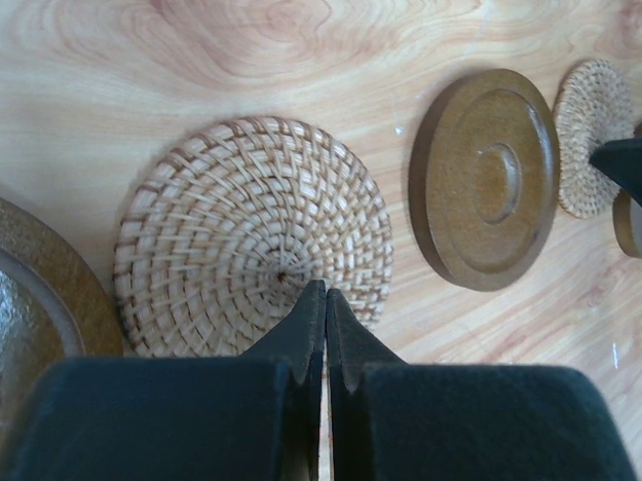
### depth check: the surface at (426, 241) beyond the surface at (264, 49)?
yes

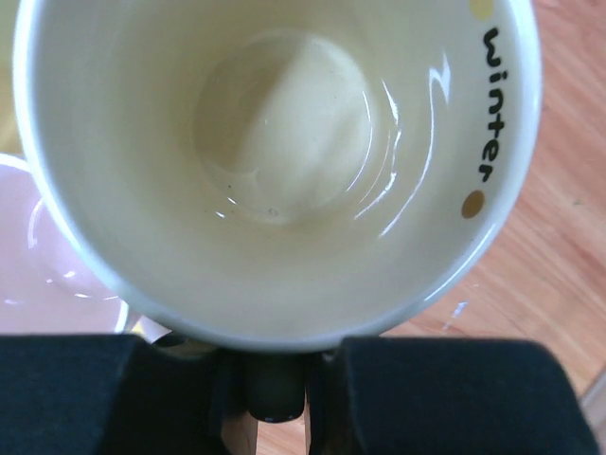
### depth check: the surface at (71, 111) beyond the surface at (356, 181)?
no

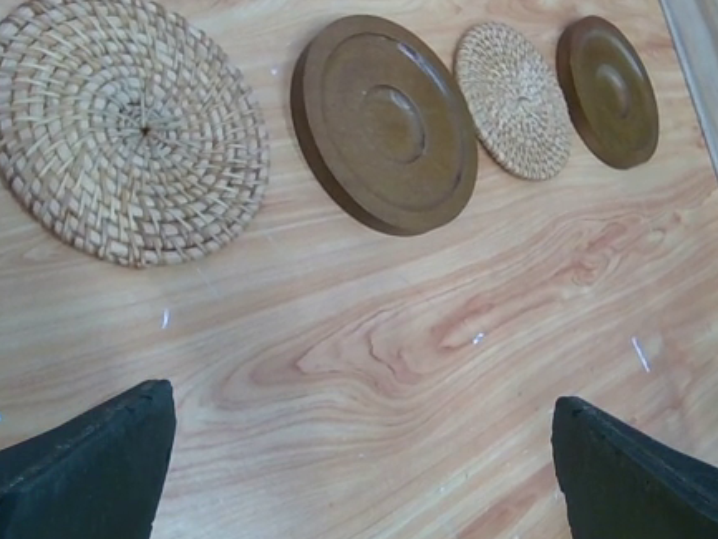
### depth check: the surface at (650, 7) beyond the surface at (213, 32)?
yes

